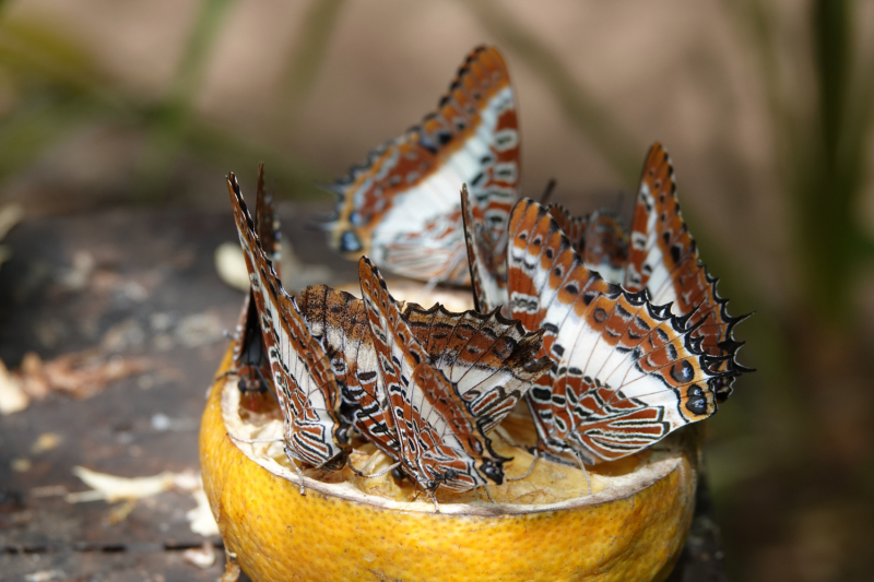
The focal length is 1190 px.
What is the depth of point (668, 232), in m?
0.210
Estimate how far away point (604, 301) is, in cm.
19.7
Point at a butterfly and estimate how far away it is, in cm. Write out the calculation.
Location: (293, 359)
Endpoints: (229, 174), (332, 468)
Size in pixels = √((332 − 229)² + (468 − 174)²) = 312 px
Actual size ≈ 4.9 cm
Distance from the camera = focal length × actual size ÷ size in pixels = 1190 × 4.9 ÷ 312 = 18.7 cm
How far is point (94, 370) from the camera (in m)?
0.277
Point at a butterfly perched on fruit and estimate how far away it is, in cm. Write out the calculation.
Location: (644, 287)
Endpoints: (556, 204), (661, 436)
Size in pixels = √((661 − 556)² + (436 − 204)²) = 255 px
Actual size ≈ 4.3 cm
Distance from the camera = focal length × actual size ÷ size in pixels = 1190 × 4.3 ÷ 255 = 20.1 cm
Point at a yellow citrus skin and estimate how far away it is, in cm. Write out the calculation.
Location: (436, 539)
Endpoints: (213, 513), (681, 548)
Size in pixels = √((681 − 213)² + (548 − 513)²) = 469 px
Actual size ≈ 7.4 cm
Distance from the camera = focal length × actual size ÷ size in pixels = 1190 × 7.4 ÷ 469 = 18.8 cm
